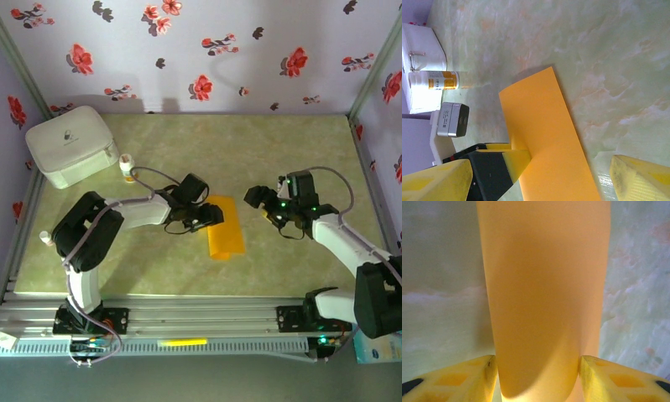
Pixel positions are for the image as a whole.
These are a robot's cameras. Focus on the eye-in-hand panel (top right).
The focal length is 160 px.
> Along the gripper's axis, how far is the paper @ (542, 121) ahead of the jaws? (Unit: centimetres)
10.8 centimetres from the fingertips.
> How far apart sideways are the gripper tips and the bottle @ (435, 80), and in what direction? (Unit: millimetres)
Best guess: 255 millimetres left.
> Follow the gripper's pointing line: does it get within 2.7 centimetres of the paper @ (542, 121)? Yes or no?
no
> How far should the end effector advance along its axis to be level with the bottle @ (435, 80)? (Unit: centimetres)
About 31.8 centimetres along the axis.
